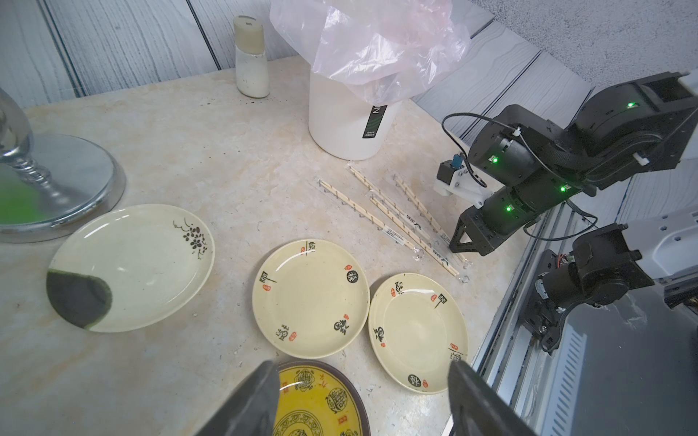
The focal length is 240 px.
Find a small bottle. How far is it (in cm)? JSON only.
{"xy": [251, 56], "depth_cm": 43.9}
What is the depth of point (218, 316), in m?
0.288
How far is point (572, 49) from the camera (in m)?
0.490
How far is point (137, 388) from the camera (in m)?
0.238
